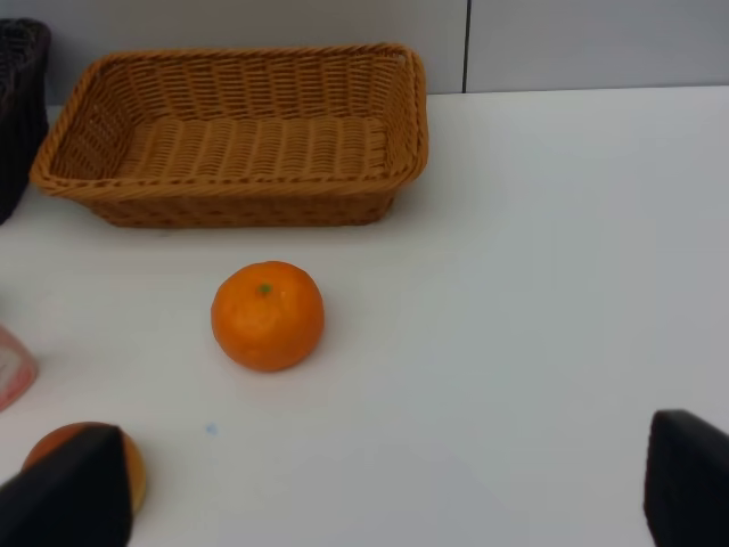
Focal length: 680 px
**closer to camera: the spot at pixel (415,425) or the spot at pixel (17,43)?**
The spot at pixel (415,425)

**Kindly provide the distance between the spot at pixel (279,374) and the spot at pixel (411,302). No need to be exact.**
About 0.11m

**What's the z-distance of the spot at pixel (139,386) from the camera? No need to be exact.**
About 0.46m

